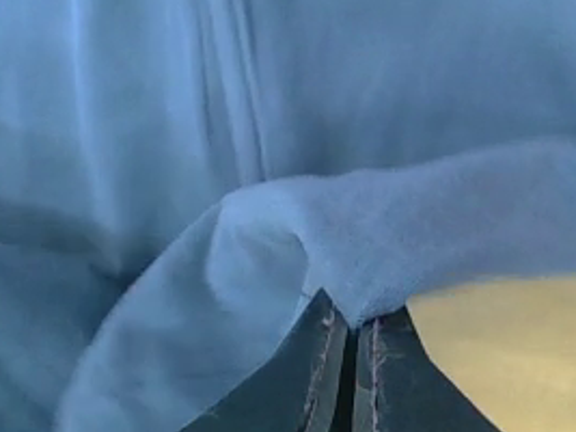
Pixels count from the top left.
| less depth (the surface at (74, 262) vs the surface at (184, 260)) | The surface at (184, 260). |
